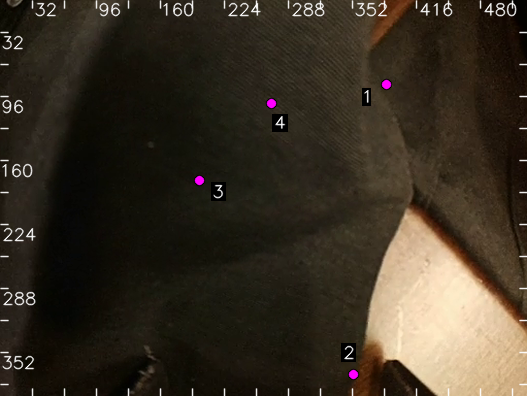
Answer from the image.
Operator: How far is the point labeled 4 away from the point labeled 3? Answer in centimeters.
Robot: 2.6
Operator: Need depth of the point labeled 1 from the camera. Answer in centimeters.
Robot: 9.5
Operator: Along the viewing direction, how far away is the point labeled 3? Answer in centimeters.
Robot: 8.6
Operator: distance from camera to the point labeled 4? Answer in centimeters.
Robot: 8.0
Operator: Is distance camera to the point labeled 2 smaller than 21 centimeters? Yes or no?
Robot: Yes.
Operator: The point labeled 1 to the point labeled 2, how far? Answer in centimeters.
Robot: 8.5
